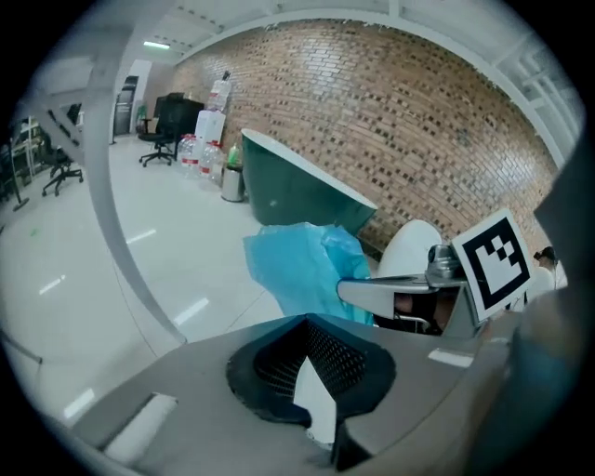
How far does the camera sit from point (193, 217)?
0.878 meters

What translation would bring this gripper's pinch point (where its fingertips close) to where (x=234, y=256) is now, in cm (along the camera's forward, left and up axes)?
(65.4, 38.0, -4.7)

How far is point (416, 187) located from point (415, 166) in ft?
0.576

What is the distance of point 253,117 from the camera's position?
1338mm

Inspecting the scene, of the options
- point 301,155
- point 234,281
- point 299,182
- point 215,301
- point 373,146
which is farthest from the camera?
point 301,155

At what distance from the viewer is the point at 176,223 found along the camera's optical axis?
29.88 inches

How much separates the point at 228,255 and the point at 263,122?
155.4 centimetres

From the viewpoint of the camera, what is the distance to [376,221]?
4.006 feet

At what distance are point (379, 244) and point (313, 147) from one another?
3.808 feet

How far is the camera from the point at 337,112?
996mm

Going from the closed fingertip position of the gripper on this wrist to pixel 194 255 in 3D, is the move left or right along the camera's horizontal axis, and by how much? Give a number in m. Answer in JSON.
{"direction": "left", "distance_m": 0.574}

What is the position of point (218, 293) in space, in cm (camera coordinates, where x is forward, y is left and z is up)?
(55.7, 36.6, -24.6)

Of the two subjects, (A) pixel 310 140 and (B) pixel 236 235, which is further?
(A) pixel 310 140

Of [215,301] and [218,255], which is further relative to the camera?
[218,255]

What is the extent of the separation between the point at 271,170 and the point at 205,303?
803 mm

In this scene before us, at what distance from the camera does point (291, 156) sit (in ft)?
4.116

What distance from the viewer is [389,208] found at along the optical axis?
3.700 ft

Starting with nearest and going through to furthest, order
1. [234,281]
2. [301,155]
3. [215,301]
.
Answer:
[215,301]
[234,281]
[301,155]

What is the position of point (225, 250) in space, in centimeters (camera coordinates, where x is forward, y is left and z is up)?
(76.7, 43.4, -6.9)

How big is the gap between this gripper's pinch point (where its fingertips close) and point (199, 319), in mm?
579

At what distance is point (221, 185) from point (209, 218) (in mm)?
709

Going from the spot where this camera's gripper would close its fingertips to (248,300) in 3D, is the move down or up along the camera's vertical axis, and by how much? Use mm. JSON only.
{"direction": "down", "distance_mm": 230}

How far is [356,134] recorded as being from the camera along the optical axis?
101.4cm

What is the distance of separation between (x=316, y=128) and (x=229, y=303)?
154.3 cm

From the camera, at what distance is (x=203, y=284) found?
0.557m

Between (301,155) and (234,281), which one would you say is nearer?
(234,281)

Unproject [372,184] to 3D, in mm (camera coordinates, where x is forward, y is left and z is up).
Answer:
(1124, -654, 488)
